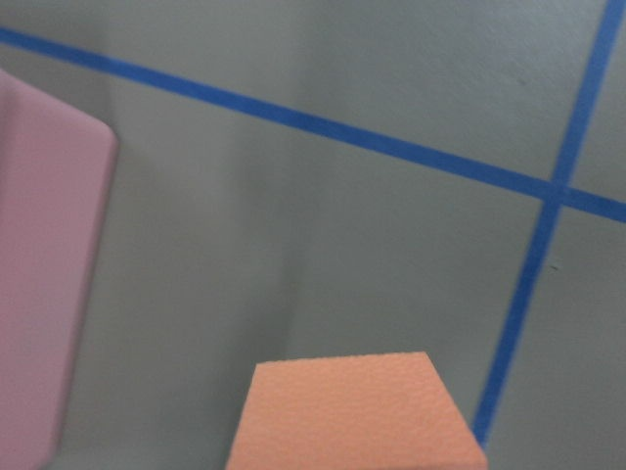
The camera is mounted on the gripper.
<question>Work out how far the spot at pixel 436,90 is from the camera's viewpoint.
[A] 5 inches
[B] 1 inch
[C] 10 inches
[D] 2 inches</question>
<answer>C</answer>
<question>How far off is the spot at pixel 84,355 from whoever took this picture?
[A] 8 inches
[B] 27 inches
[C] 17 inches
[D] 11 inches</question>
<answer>D</answer>
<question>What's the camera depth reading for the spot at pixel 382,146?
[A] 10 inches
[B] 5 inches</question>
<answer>A</answer>
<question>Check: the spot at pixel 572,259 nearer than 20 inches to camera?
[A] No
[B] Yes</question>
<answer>B</answer>
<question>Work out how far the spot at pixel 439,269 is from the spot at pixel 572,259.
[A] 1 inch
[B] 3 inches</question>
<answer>B</answer>
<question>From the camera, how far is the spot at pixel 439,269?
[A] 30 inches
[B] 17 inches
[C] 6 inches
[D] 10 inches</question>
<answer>D</answer>
